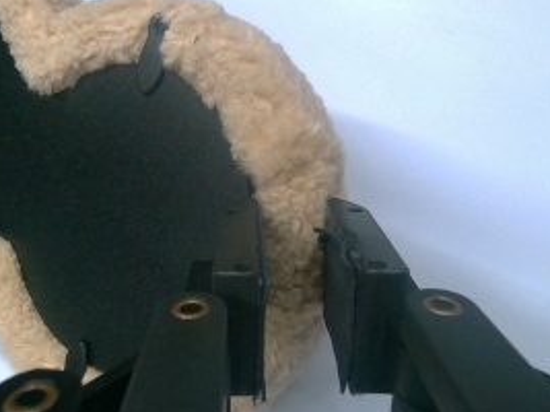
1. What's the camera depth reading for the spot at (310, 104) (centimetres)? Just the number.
10.7
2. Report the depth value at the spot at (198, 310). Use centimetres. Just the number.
7.2
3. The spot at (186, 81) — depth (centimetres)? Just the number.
10.5
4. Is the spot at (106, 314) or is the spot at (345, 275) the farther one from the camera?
spot at (106, 314)
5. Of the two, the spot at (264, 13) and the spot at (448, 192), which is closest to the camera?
spot at (448, 192)
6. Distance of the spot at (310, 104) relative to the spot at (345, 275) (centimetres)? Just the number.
4.4
